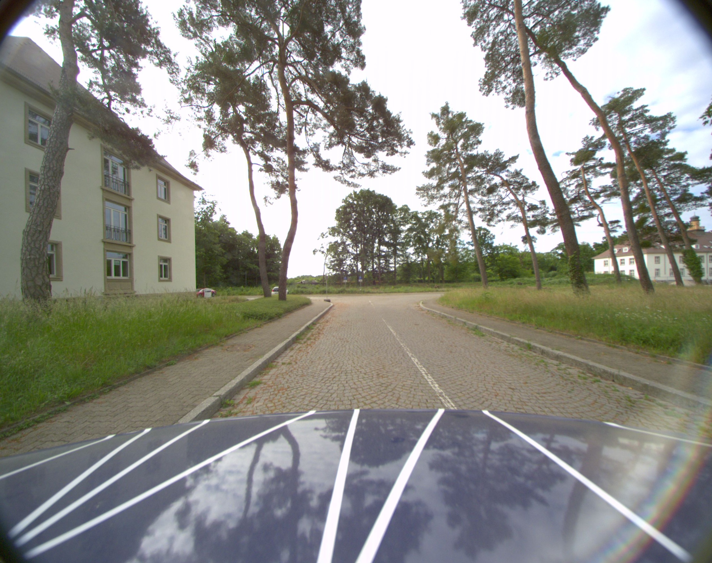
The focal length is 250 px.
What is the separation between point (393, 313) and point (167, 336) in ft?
35.1

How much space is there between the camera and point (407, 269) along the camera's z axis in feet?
255

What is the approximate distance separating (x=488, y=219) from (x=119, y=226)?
3563 cm

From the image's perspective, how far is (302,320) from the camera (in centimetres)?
1169

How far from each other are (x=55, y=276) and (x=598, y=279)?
76398mm

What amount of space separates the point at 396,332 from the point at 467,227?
27.4 meters

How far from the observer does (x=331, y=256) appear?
69902 millimetres

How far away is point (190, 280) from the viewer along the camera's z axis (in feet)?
82.9

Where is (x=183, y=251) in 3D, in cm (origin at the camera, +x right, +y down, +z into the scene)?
(-1687, -311, 2418)

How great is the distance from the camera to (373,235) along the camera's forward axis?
248 ft

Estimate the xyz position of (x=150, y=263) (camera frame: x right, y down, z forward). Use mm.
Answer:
(-16849, -1665, 20317)

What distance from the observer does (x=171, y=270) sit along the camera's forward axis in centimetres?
2256

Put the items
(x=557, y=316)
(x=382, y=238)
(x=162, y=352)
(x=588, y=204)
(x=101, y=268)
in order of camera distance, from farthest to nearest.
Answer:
(x=382, y=238)
(x=588, y=204)
(x=101, y=268)
(x=557, y=316)
(x=162, y=352)

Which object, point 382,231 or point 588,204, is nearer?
point 588,204

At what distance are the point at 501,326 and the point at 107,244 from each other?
23.7m

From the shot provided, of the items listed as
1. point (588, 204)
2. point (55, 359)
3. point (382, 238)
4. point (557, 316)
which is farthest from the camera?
point (382, 238)

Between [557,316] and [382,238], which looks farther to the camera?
[382,238]

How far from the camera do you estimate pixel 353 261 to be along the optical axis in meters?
78.7

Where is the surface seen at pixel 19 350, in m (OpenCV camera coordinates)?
(-5.52, 1.09, 4.09)

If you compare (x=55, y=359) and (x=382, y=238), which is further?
(x=382, y=238)

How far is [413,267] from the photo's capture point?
77.4 meters

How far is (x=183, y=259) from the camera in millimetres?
24193

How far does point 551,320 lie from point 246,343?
30.4 feet
